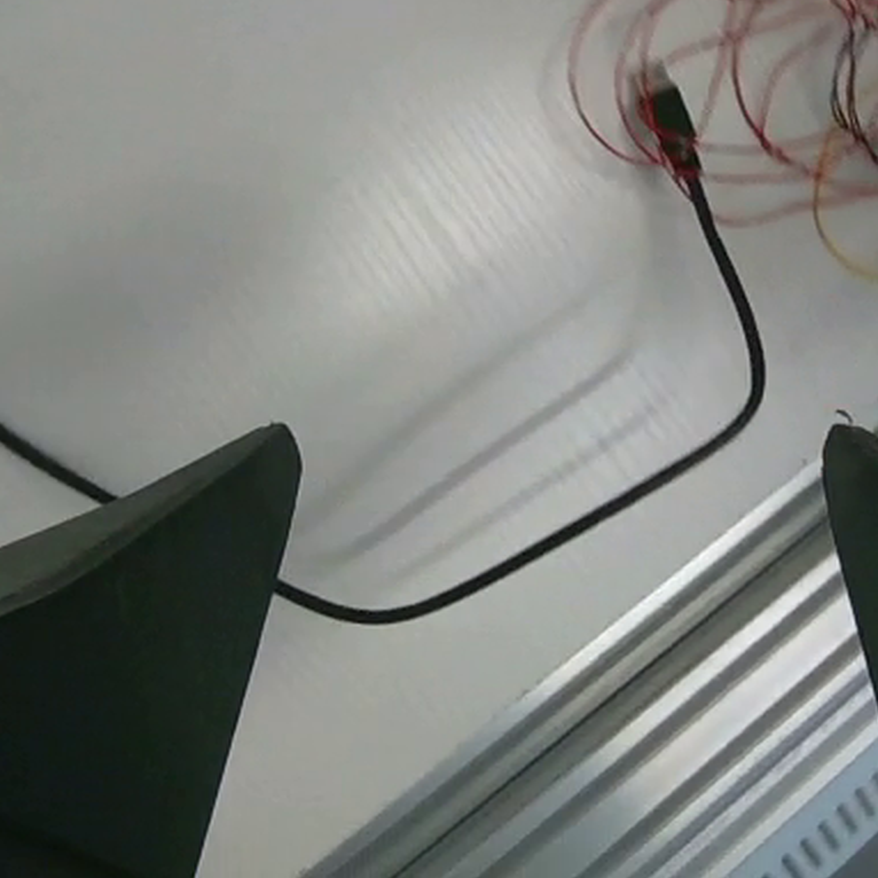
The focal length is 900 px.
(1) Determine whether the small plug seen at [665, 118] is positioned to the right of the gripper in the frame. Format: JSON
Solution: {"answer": true}
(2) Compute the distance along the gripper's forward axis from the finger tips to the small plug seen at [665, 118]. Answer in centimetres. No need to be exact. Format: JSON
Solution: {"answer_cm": 21}
